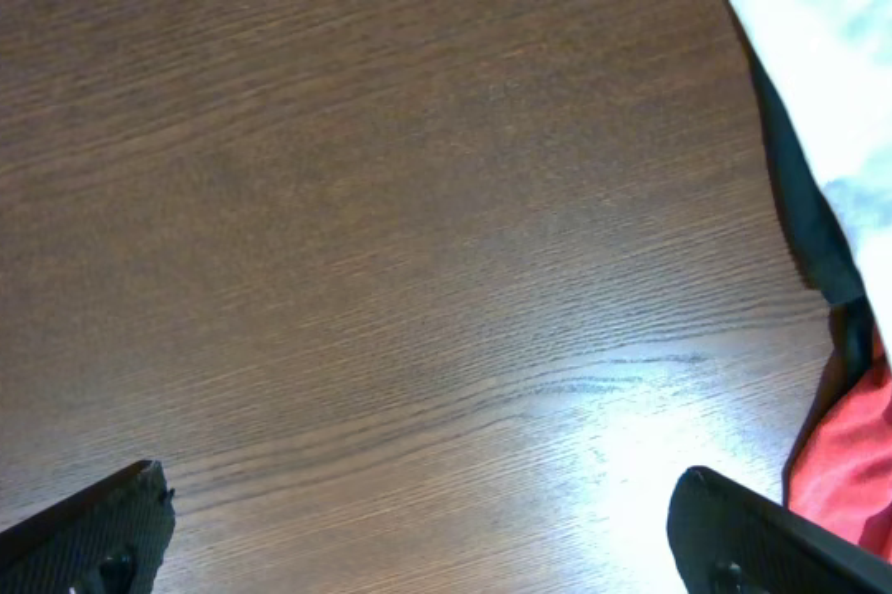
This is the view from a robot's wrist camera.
In this image, how far are the gripper's fingertips from the white cloth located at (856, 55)? I need it in millimeters. Answer: 262
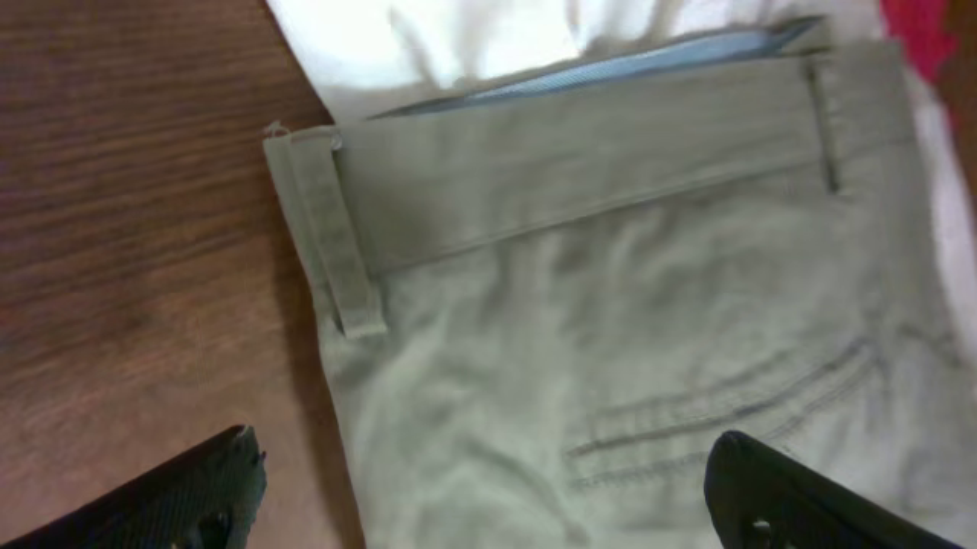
In this image, how far are the gripper's fingertips from the white cloth located at (391, 54)? I need it in millimeters. Answer: 105
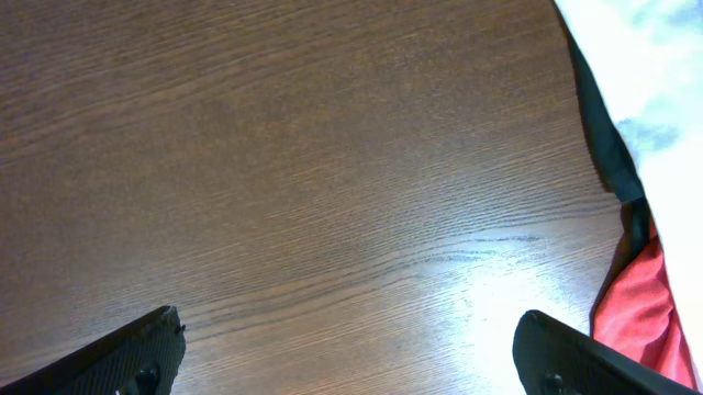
In this image, how far are the gripper's fingertips from the white cloth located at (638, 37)? I need it in millimeters. Answer: 261
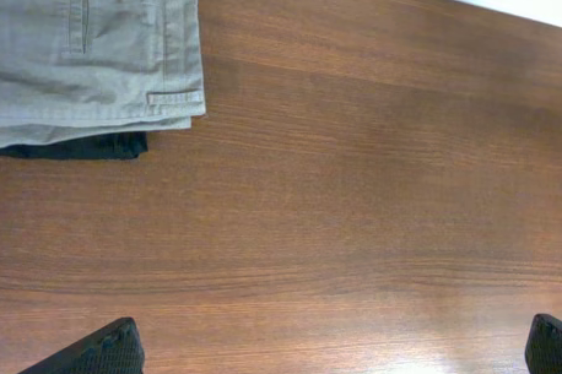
In this image, how far are the gripper's fingertips from the black garment located at (111, 146)? I need it in millimeters. Answer: 396
